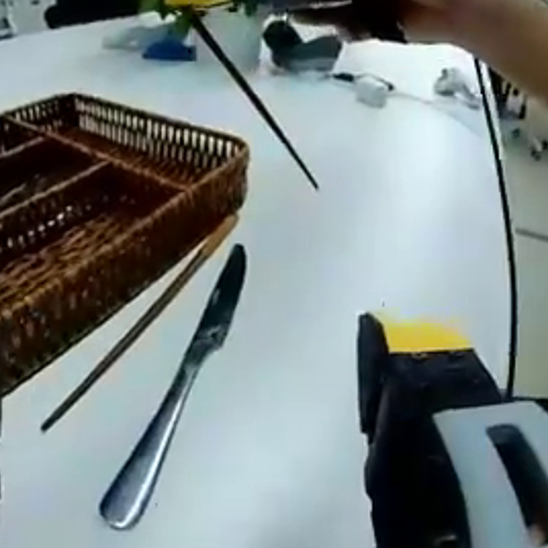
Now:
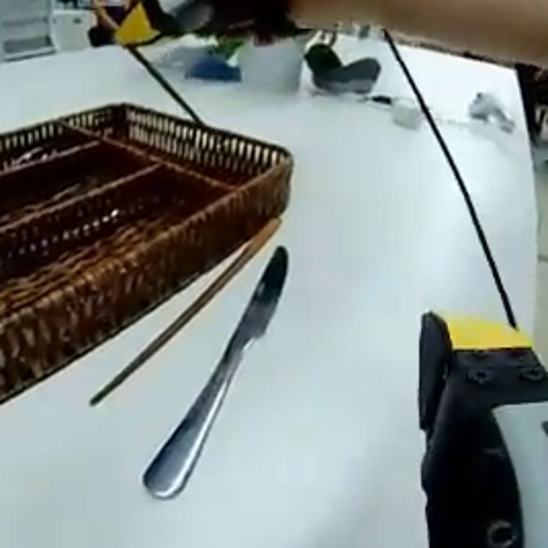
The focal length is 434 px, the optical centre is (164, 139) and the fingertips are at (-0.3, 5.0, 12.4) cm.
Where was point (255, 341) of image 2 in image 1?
[211, 353]
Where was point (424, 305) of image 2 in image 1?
[372, 302]
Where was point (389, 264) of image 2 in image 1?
[350, 257]
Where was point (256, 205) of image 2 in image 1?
[210, 203]
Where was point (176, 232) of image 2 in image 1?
[121, 241]
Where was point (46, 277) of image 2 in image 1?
out of view
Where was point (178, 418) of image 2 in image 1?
[133, 442]
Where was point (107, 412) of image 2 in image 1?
[58, 437]
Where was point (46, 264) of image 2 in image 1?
out of view
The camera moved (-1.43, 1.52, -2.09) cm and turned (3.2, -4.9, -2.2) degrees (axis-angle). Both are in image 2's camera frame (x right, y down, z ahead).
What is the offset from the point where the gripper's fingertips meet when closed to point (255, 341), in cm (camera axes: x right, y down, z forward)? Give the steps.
Same point in image 1: (211, 353)
Lens distortion: large, but it has little effect on this depth
With the camera's turn undone = (211, 353) rotated by (-3.2, 4.9, 2.2) degrees = (242, 389)
Disparity in y = 389 - 341 = 48 px
Pixels from centre = 389 - 139 = 250 px
Depth = (focal length * move down - pixels from centre * move ahead) / disparity = (434 * 1.52 - 250 * (-2.09)) / 48 = (659.68 - (-522.5)) / 48 = 1182.18 / 48 = 24.6 cm
Right of the camera ~ 5.7 cm
Down from the camera ~ 12.6 cm
From the fingertips = (right, down, depth) - fingertips = (5.7, 12.6, 24.6) - (-0.3, 5.0, 12.4) = (6.0, 7.6, 12.2) cm
Between the fingers? no
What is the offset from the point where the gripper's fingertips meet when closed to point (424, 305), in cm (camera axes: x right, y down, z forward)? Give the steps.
Same point in image 1: (372, 302)
Lens distortion: large, but it has little effect on this depth
With the camera's turn undone = (372, 302) rotated by (-3.2, 4.9, 2.2) degrees = (418, 348)
Disparity in y = 348 - 305 = 43 px
Pixels from centre = 348 - 139 = 209 px
Depth = (focal length * move down - pixels from centre * move ahead) / disparity = (434 * 1.52 - 209 * (-2.09)) / 43 = (659.68 - (-436.81)) / 43 = 1096.49 / 43 = 25.5 cm
Right of the camera ~ 18.7 cm
Down from the camera ~ 12.0 cm
From the fingertips = (right, down, depth) - fingertips = (18.7, 12.0, 25.5) - (-0.3, 5.0, 12.4) = (19.0, 7.0, 13.1) cm
Between the fingers? no
